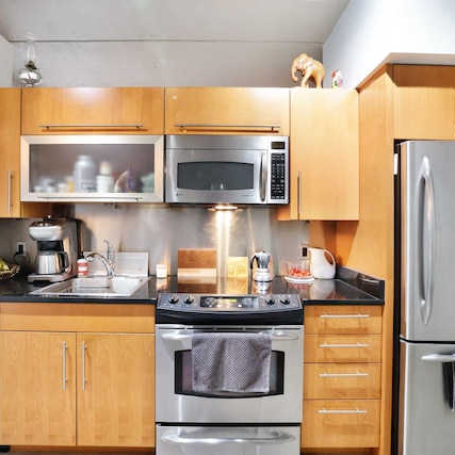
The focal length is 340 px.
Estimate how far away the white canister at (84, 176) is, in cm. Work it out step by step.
Edges: (84, 154), (84, 192)
Real size ≈ 23.8 cm
Apparent size = 192 − 154 = 38 px
Depth = focal length × real size / apparent size = 340 × 23.8 / 38 = 212.9 cm
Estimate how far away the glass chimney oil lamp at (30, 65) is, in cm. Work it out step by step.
Edges: (27, 34), (36, 85)
Real size ≈ 34.4 cm
Apparent size = √((36 − 27)² + (85 − 34)²) = 52 px
Depth = focal length × real size / apparent size = 340 × 34.4 / 52 = 224.9 cm
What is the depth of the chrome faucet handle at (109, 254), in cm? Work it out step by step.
Edges: (108, 240), (111, 265)
Real size ≈ 18.6 cm
Apparent size = √((111 − 108)² + (265 − 240)²) = 25 px
Depth = focal length × real size / apparent size = 340 × 18.6 / 25 = 253.0 cm
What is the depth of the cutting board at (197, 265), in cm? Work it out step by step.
Edges: (177, 265), (217, 265)
Real size ≈ 29.4 cm
Apparent size = 217 − 177 = 40 px
Depth = focal length × real size / apparent size = 340 × 29.4 / 40 = 249.9 cm
